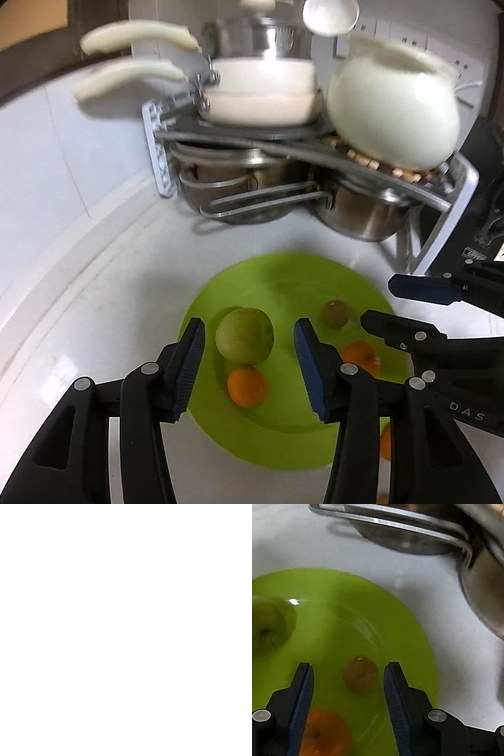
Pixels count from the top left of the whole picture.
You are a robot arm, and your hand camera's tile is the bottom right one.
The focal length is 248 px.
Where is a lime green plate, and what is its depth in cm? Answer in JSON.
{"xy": [345, 600], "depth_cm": 23.3}
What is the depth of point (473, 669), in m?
0.200
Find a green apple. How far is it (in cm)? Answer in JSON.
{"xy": [259, 624], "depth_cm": 17.8}
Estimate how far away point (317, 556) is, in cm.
29.1
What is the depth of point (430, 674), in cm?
17.9
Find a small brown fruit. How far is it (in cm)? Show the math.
Position in the image: (360, 674)
Edge pixels: (356, 656), (365, 694)
Apparent size = √((365 − 356)² + (694 − 656)²) = 39 px
True size ≈ 3.0 cm
Distance = focal length × true size ÷ apparent size = 248 × 3.0 ÷ 39 = 19.1 cm
